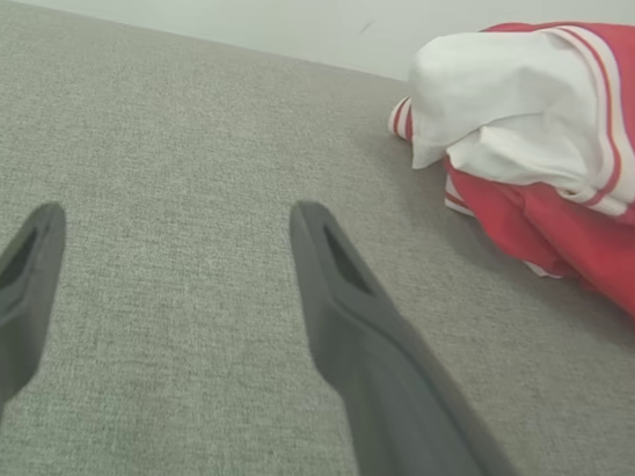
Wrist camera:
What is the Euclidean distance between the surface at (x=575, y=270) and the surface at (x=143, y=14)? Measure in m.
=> 0.490 m
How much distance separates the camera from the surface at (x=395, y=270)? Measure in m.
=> 0.278 m
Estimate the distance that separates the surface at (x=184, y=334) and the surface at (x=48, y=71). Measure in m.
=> 0.203 m
